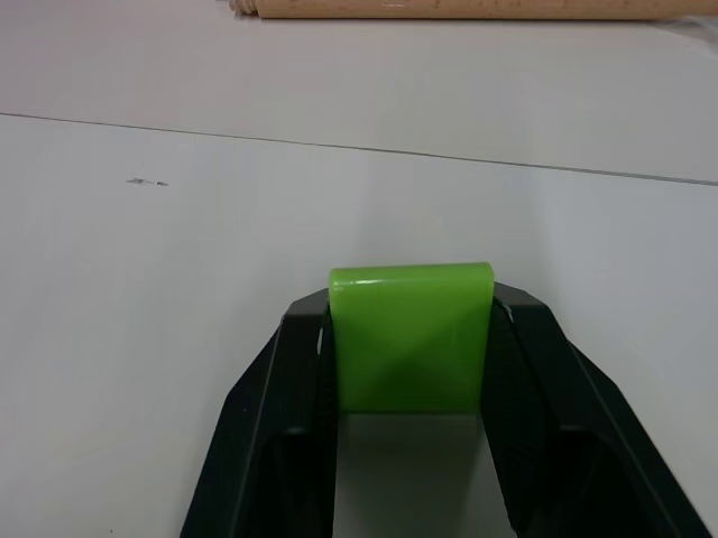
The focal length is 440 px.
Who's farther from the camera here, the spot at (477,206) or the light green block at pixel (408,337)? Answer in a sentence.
Measured from the camera, the farther of the spot at (477,206) and the light green block at pixel (408,337) is the spot at (477,206).
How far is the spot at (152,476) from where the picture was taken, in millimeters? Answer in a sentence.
The spot at (152,476) lies at roughly 86 mm from the camera.
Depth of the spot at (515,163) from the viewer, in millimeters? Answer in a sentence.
As far as I can tell, the spot at (515,163) is 134 mm from the camera.
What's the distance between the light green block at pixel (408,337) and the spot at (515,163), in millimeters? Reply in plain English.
Straight-line distance, the light green block at pixel (408,337) to the spot at (515,163): 80 mm.
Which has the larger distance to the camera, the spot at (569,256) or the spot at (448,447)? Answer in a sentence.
Of the spot at (569,256) and the spot at (448,447), the more remote from the camera is the spot at (569,256).
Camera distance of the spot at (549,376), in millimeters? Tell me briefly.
The depth of the spot at (549,376) is 61 mm.
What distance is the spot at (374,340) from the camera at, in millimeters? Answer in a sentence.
The camera is separated from the spot at (374,340) by 80 mm.
